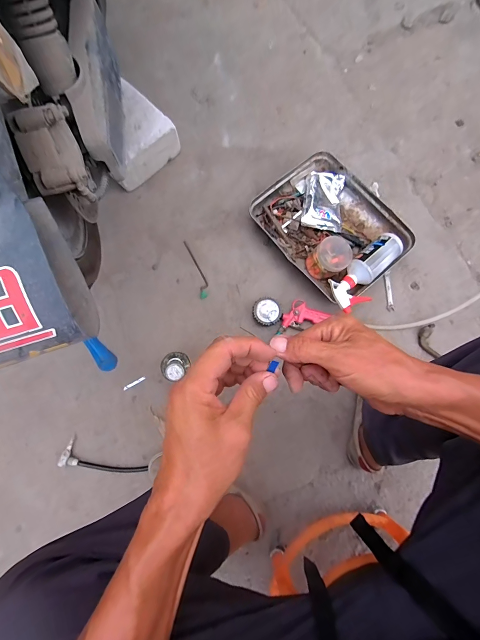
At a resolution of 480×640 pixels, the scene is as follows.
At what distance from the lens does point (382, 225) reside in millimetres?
813

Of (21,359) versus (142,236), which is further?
(142,236)

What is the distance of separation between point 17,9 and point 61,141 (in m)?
0.130

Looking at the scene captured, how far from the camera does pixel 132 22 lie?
1015 mm

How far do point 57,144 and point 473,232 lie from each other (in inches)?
38.93

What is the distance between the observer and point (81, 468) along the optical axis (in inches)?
27.41

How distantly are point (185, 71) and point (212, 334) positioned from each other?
81.7 centimetres

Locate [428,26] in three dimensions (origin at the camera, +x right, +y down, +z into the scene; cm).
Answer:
(61.4, -95.6, 101.8)

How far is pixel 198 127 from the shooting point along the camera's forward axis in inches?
36.22

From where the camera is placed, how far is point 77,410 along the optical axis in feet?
2.391

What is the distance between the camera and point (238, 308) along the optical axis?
792mm

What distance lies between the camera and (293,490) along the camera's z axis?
0.699 m

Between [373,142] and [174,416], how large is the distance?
3.308 ft

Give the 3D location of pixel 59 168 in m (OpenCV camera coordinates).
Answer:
(-0.205, -0.173, 0.356)

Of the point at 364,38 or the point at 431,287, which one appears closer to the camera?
the point at 431,287

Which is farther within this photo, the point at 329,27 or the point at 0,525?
the point at 329,27

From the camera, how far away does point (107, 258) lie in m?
0.825

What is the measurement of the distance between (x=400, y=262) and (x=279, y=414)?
0.504 metres

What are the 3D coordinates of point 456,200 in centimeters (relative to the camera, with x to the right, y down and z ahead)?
(60.5, -33.3, 87.4)

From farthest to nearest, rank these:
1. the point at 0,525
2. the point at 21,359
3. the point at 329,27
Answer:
the point at 329,27, the point at 0,525, the point at 21,359

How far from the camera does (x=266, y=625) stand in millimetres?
334

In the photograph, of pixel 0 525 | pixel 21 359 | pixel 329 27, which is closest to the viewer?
pixel 21 359

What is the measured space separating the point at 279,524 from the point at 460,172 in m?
1.049
